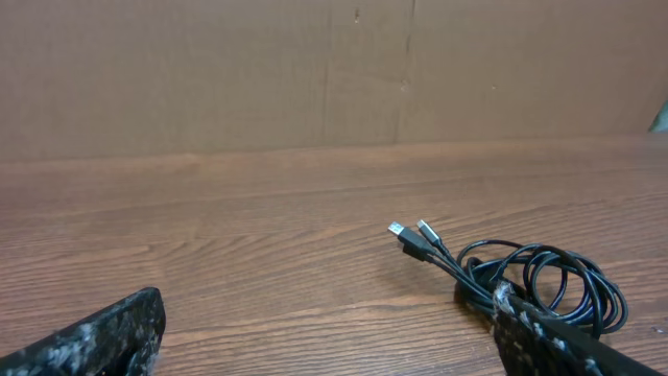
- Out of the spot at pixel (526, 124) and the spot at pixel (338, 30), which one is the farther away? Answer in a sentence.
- Of the two, the spot at pixel (526, 124) and the spot at pixel (338, 30), the farther is the spot at pixel (526, 124).
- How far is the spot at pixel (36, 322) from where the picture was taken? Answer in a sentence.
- The photo places the spot at pixel (36, 322) at a depth of 279 mm.
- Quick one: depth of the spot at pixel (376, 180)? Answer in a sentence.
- Along the camera's viewing axis, the spot at pixel (376, 180) is 527 mm out.
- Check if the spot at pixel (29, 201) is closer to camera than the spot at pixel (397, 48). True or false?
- True.
